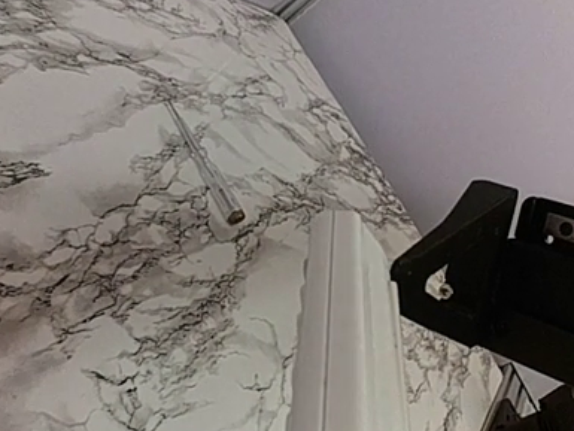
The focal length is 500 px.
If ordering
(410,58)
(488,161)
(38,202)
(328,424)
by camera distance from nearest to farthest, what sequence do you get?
(328,424)
(38,202)
(488,161)
(410,58)

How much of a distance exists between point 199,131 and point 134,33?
0.129 meters

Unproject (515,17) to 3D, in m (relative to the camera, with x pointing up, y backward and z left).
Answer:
(0.313, -0.681, -0.343)

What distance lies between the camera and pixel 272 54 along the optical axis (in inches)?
27.72

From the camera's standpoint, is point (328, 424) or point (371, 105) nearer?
point (328, 424)

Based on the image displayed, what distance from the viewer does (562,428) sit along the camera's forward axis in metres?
0.465

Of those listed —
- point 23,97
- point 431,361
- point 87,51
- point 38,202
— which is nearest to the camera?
point 38,202

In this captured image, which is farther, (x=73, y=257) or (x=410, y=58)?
(x=410, y=58)

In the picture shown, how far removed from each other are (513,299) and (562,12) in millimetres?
658

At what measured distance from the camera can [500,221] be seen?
0.175 m

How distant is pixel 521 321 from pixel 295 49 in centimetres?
69.4

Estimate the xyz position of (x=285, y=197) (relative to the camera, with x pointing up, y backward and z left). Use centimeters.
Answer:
(1.8, -51.4, 0.1)

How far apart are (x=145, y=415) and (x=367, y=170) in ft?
1.747

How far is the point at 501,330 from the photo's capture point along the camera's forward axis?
0.599ft

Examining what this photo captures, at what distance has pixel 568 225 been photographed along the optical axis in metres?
0.176

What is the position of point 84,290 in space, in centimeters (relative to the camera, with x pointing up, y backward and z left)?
(-4.2, -28.2, 12.1)

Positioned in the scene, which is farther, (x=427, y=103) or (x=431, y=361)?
(x=427, y=103)

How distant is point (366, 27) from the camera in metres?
0.815

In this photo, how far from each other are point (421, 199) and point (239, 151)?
39.2 cm

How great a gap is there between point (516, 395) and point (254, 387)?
20.55 inches

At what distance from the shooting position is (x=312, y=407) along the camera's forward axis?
3.13 inches

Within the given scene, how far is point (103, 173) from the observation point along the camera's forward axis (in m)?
0.346

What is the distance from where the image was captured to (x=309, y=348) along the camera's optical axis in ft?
0.304
